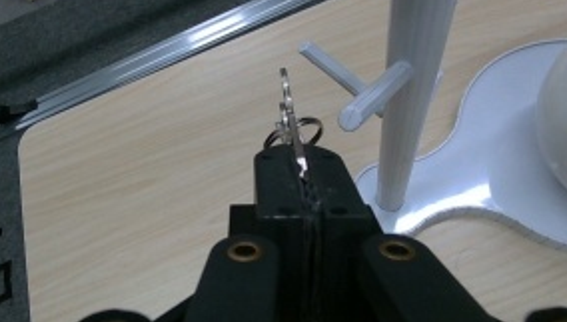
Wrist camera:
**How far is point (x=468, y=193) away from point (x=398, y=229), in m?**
Approx. 0.057 m

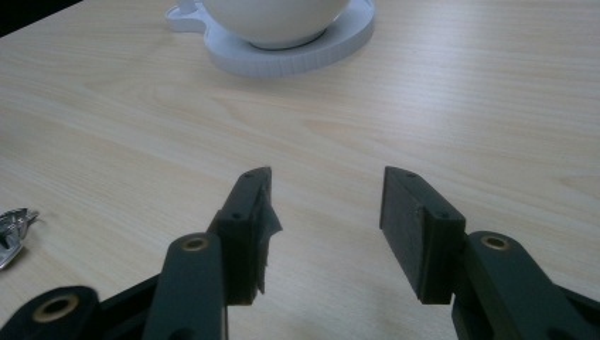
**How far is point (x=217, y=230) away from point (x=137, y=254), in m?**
Approx. 0.113 m

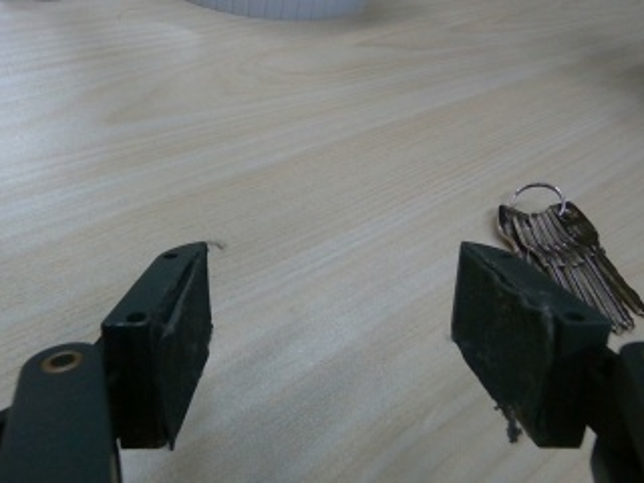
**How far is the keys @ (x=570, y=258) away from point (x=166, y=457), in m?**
Approx. 0.163 m

